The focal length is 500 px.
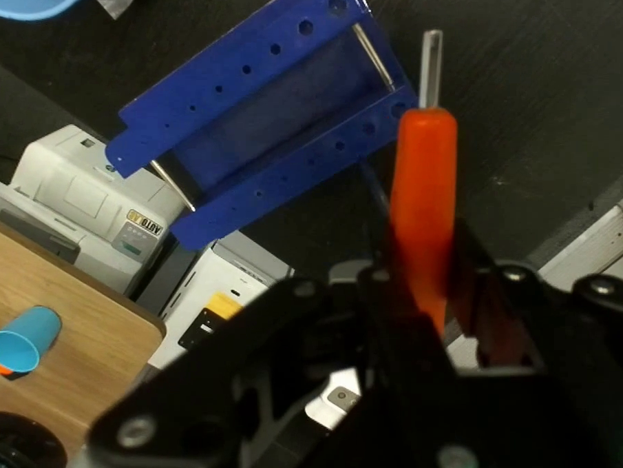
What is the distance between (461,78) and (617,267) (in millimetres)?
1400

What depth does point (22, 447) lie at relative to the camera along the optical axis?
97.4 cm

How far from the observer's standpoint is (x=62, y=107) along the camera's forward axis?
419 mm

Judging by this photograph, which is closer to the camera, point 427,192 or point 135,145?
point 427,192

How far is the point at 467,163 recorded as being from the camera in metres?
0.40

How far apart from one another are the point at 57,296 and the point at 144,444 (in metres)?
0.86

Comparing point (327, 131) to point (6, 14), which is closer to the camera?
point (6, 14)

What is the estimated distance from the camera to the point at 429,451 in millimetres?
72

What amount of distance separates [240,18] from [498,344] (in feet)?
1.06

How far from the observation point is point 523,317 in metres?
0.11

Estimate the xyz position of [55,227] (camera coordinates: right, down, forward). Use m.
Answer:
(-0.664, -0.018, 1.347)

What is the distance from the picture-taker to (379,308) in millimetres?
113

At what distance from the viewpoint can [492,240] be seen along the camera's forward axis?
42.7 centimetres

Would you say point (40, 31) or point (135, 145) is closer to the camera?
point (135, 145)

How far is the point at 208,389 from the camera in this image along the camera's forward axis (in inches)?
3.69

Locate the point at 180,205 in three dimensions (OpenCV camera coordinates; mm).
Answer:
(-379, -82, 1484)

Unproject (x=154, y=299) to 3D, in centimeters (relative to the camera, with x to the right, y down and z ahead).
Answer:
(-42.2, 17.6, 138.5)

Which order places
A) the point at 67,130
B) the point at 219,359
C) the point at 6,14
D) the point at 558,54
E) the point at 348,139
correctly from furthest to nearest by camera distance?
the point at 67,130, the point at 558,54, the point at 348,139, the point at 6,14, the point at 219,359

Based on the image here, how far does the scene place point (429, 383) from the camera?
0.09m

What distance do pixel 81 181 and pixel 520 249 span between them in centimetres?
122.2

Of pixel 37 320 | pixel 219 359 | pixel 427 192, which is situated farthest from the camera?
pixel 37 320

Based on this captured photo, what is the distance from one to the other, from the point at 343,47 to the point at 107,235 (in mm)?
1221

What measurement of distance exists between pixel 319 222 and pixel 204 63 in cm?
17.9
